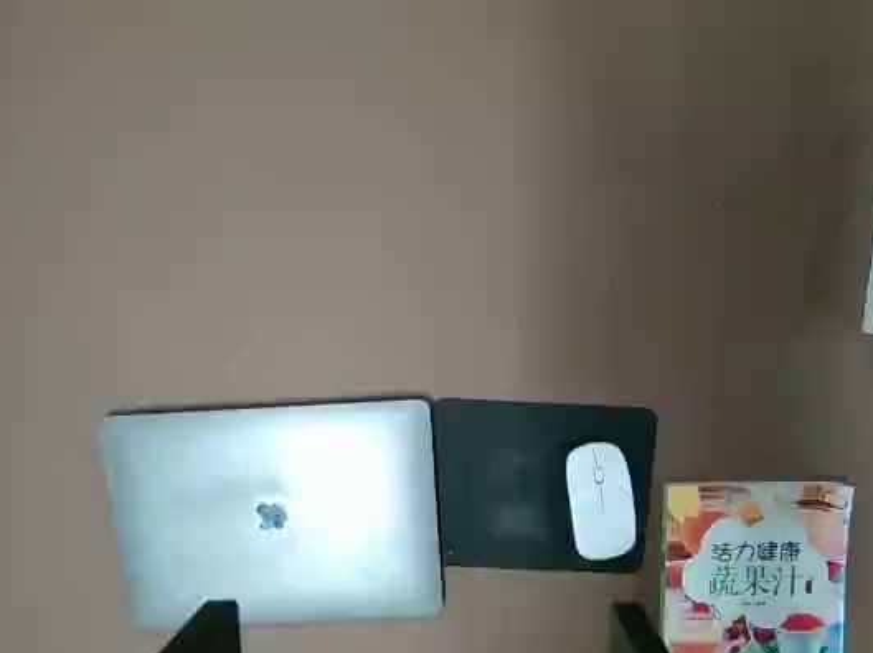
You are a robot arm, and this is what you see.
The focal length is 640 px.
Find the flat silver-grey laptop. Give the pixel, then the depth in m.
(271, 513), 0.600m

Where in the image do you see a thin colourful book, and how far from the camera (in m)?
(756, 597), 0.607m

